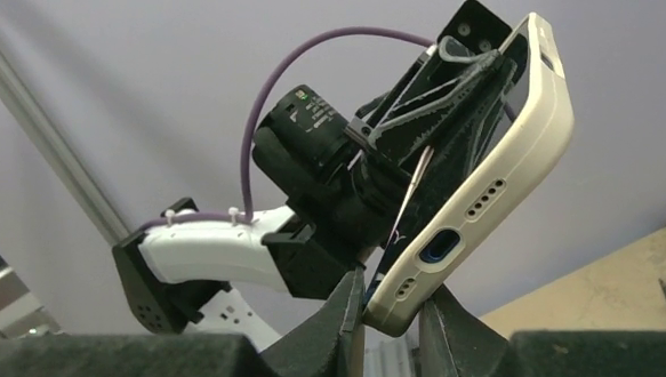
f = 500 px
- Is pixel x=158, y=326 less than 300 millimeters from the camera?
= No.
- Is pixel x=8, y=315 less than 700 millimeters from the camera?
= No.
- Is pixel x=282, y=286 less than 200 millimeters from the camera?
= No.
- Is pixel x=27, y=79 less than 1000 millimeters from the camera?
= Yes.
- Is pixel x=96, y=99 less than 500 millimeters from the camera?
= No.
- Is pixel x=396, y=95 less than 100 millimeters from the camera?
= No.
